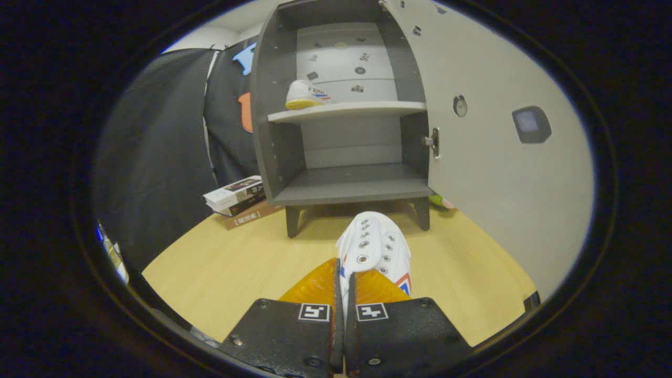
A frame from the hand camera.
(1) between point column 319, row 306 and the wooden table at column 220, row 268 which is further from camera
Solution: the wooden table at column 220, row 268
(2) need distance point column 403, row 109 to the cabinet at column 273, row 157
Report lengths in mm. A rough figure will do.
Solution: around 284 millimeters
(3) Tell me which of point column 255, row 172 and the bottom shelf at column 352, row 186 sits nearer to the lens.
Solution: the bottom shelf at column 352, row 186
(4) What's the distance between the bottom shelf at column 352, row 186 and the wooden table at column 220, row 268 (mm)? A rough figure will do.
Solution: around 333 millimeters
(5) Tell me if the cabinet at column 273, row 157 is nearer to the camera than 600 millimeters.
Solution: yes
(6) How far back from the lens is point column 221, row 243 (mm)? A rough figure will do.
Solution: around 332 millimeters
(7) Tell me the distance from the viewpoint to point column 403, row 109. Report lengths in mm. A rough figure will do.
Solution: around 285 millimeters
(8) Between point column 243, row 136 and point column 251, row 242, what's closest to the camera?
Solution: point column 251, row 242
